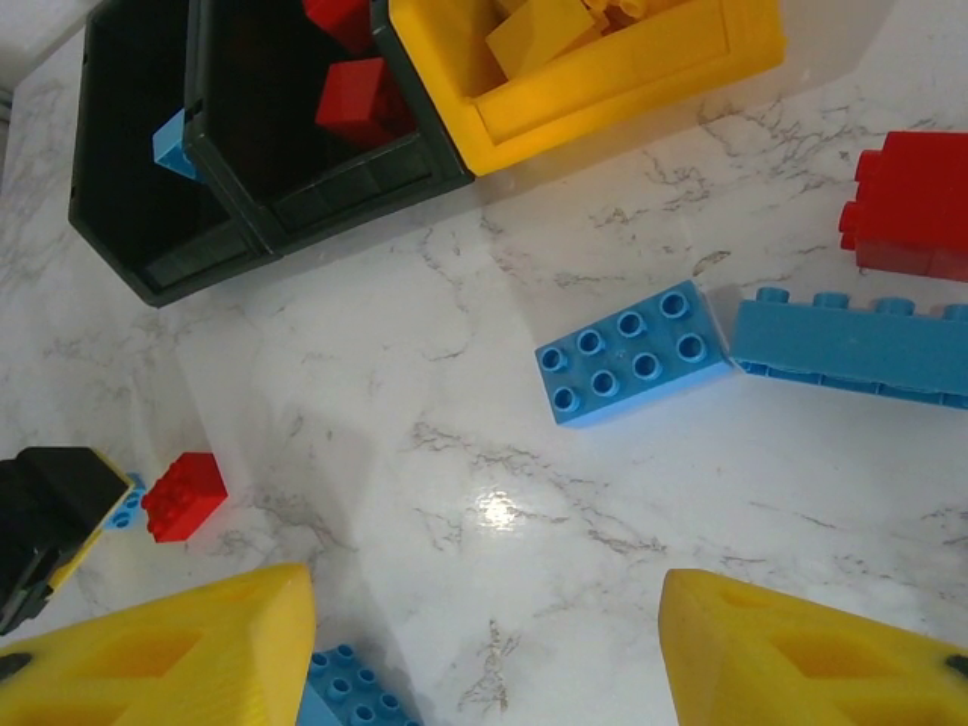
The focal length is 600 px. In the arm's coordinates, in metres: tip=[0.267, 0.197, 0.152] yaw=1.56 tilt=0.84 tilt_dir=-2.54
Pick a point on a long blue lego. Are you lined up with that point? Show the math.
Long blue lego: pixel (888, 351)
Going straight down, the gripper lands at: (704, 547)
Gap right in the image ≈ 0.060 m
Gap up in the image ≈ 0.055 m
Image right, in the arm's axes = (cos(yaw), sin(yaw)) = (cos(1.56), sin(1.56)) = (0.011, 1.000)
Image up, in the arm's axes = (-sin(yaw), cos(yaw)) = (-1.000, 0.011)
Move = gap right · image right + gap up · image up = 0.060 · (0.011, 1.000) + 0.055 · (-1.000, 0.011) = (-0.054, 0.061) m
New position = tip + move = (0.267, 0.197) + (-0.054, 0.061) = (0.213, 0.258) m
Length of the move = √((-0.054)² + 0.061²) = 0.081 m
Lined up (within 0.02 m)? 0.081 ≥ 0.02, so no
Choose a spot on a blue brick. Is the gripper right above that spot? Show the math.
Blue brick: pixel (657, 348)
Going straight down, the gripper lands at: (704, 547)
Gap right in the image ≈ -0.006 m
Gap up in the image ≈ 0.067 m
Image right, in the arm's axes = (cos(yaw), sin(yaw)) = (cos(1.56), sin(1.56)) = (0.011, 1.000)
Image up, in the arm's axes = (-sin(yaw), cos(yaw)) = (-1.000, 0.011)
Move = gap right · image right + gap up · image up = -0.006 · (0.011, 1.000) + 0.067 · (-1.000, 0.011) = (-0.067, -0.005) m
New position = tip + move = (0.267, 0.197) + (-0.067, -0.005) = (0.200, 0.192) m
Length of the move = √((-0.067)² + (-0.005)²) = 0.067 m
Lined up (within 0.02 m)? 0.067 ≥ 0.02, so no
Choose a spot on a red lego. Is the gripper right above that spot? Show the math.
Red lego: pixel (189, 492)
Going straight down, the gripper lands at: (704, 547)
Gap right in the image ≈ -0.273 m
Gap up in the image ≈ 0.021 m
Image right, in the arm's axes = (cos(yaw), sin(yaw)) = (cos(1.56), sin(1.56)) = (0.011, 1.000)
Image up, in the arm's axes = (-sin(yaw), cos(yaw)) = (-1.000, 0.011)
Move = gap right · image right + gap up · image up = -0.273 · (0.011, 1.000) + 0.021 · (-1.000, 0.011) = (-0.024, -0.273) m
New position = tip + move = (0.267, 0.197) + (-0.024, -0.273) = (0.243, -0.076) m
Length of the move = √((-0.024)² + (-0.273)²) = 0.274 m
Lined up (within 0.02 m)? 0.274 ≥ 0.02, so no
